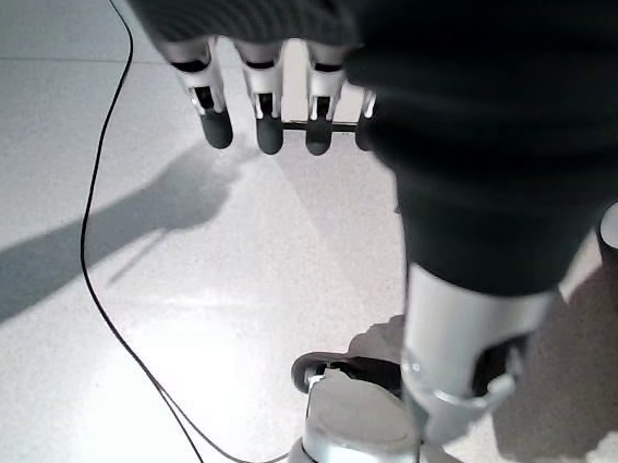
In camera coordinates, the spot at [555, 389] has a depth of 47.1 cm.
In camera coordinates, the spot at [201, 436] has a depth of 44.5 cm.
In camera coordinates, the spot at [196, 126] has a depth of 66.0 cm.
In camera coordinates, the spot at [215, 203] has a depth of 59.9 cm.
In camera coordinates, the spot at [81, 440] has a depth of 43.4 cm.
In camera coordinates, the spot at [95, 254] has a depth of 55.9 cm.
